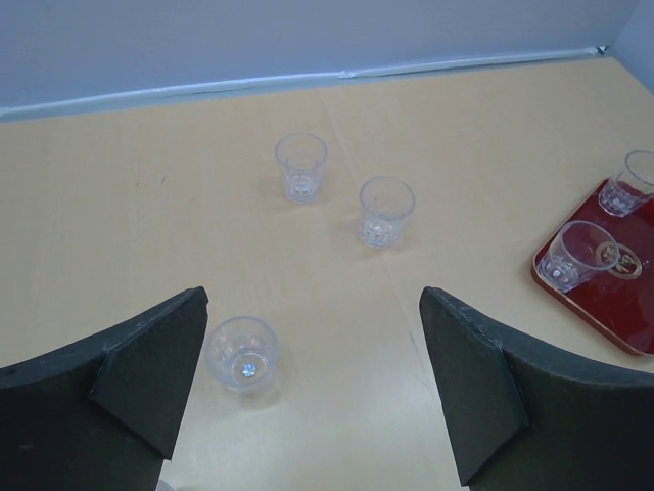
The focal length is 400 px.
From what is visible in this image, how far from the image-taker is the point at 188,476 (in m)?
0.357

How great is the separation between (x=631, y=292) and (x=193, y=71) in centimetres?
68.9

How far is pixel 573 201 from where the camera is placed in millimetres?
564

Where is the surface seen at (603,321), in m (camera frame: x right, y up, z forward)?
(0.319, -0.082, 0.462)

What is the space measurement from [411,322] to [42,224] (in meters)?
0.460

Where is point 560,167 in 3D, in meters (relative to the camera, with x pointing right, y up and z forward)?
(0.349, 0.127, 0.599)

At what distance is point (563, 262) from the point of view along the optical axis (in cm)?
44.2

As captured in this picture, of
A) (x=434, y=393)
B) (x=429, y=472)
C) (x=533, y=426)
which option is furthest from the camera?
(x=434, y=393)

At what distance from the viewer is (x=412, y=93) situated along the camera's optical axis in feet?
2.191

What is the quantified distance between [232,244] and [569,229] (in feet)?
1.305

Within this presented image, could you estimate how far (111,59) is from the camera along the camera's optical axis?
58.1 centimetres

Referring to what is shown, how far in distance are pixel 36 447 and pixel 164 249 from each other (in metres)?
0.442

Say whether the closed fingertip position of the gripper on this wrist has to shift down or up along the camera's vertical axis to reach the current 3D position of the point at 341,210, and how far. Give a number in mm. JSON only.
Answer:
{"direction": "up", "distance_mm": 70}

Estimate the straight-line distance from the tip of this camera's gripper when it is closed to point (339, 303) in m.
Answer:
0.310

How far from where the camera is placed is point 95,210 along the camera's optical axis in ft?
1.647

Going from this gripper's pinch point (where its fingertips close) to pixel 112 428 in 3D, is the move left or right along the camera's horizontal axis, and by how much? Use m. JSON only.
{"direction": "left", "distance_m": 0.041}

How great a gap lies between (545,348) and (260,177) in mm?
497

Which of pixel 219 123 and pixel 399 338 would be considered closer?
pixel 399 338

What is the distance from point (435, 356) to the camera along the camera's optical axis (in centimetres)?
13.5

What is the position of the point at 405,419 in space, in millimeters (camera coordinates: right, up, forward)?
(75, -167, 394)

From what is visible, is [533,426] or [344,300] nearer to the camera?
[533,426]

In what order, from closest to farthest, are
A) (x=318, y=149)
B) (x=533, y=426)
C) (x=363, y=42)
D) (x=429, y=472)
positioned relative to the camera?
(x=533, y=426)
(x=429, y=472)
(x=318, y=149)
(x=363, y=42)

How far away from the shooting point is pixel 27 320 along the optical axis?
0.421 meters

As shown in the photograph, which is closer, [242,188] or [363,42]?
[242,188]

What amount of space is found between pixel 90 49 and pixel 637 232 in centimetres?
80.3

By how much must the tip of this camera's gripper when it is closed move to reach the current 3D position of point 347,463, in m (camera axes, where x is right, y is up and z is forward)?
(0.023, -0.182, 0.221)

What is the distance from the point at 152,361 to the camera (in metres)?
0.104
